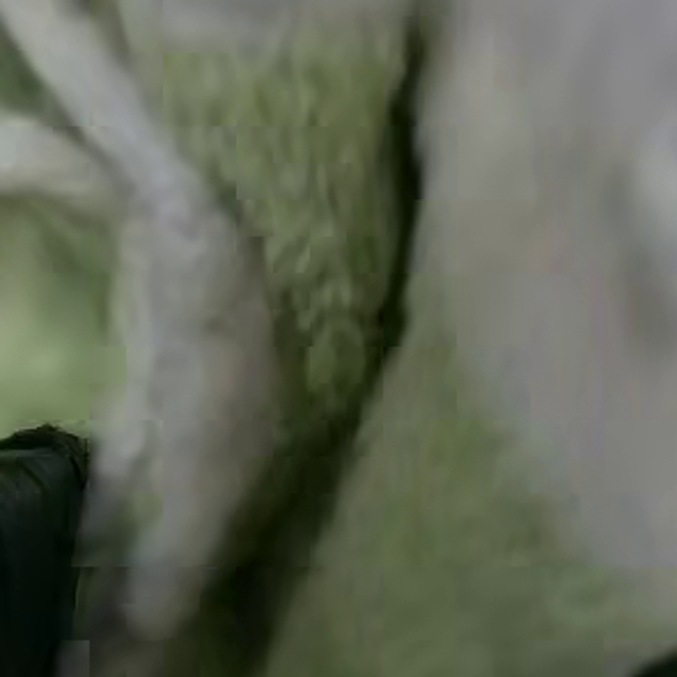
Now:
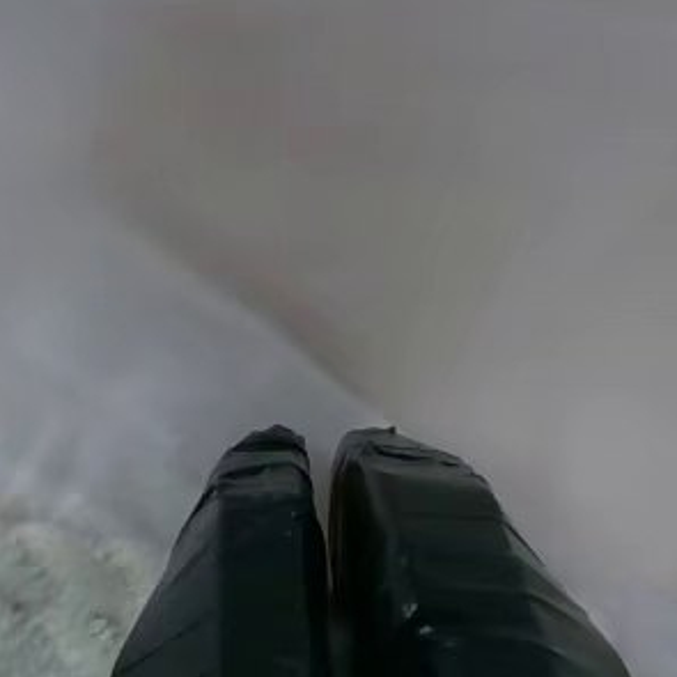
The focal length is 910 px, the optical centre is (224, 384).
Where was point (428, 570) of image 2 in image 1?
on the gripper
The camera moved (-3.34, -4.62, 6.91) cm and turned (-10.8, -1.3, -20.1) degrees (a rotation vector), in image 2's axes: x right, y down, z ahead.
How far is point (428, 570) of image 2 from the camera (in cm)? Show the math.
Match in image 1: it moves with the camera, so can't triangulate
Estimated depth ≈ 6.5 cm
